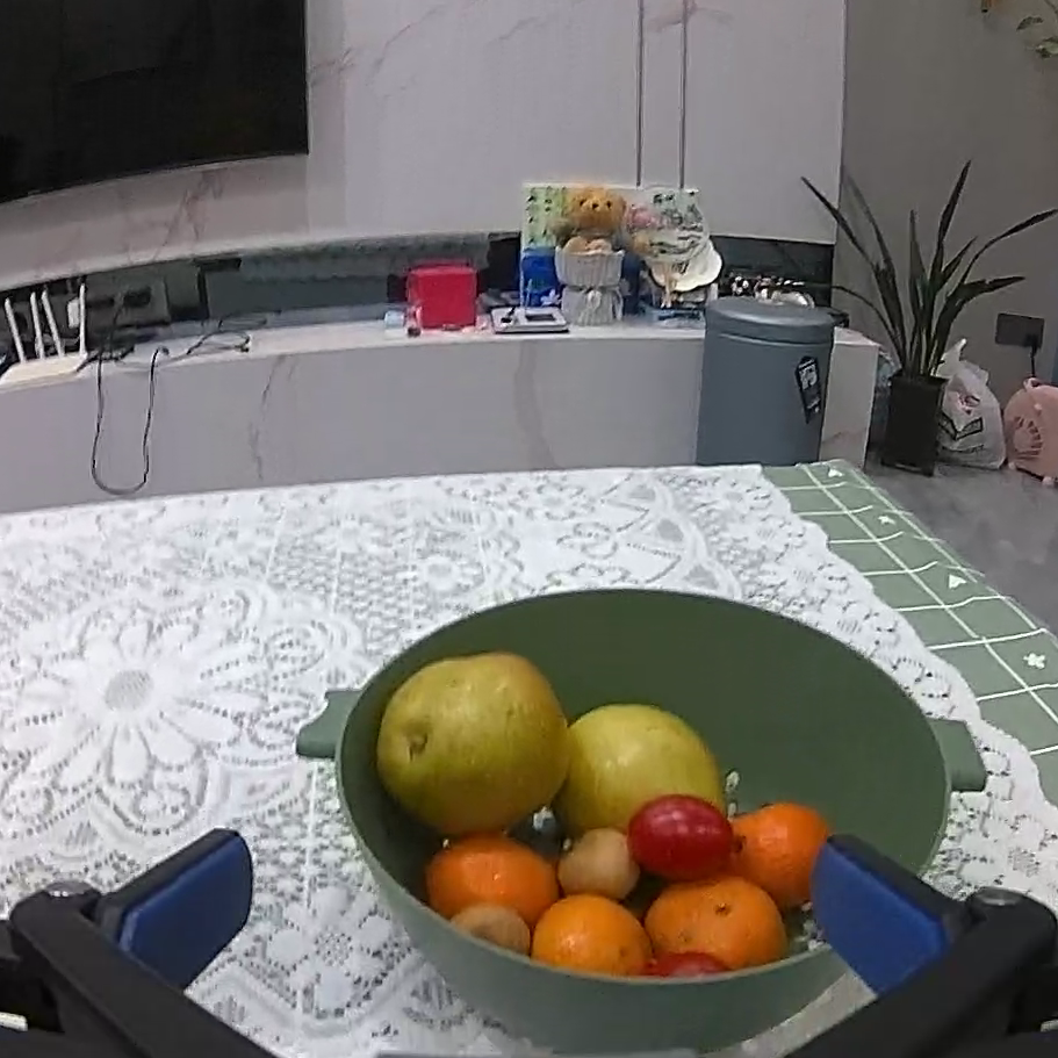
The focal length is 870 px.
Would a 65 millimeters gap between the fingers be too small for the red tomato at pixel (679, 834)? Format: JSON
=> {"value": false}
On screen, must the green bowl at pixel (783, 703) move down or up to reach the grey bin at pixel (764, 352)? Format: JSON
=> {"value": "up"}
On the screen, to get to the red tomato at pixel (679, 834), which vertical direction does the grey bin at pixel (764, 352) need to take? Format: JSON
=> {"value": "down"}
Would moving the green bowl at pixel (783, 703) left or right bring it to the horizontal centre of the image? Format: JSON
=> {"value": "left"}
Does moving the grey bin at pixel (764, 352) to where the green bowl at pixel (783, 703) is mean moving it farther from the camera or closer to the camera? Format: JSON
=> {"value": "closer"}
The red tomato at pixel (679, 834) stays put while the grey bin at pixel (764, 352) is moved to it. Is that move closer to the camera or farther from the camera? Format: JSON
=> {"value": "closer"}
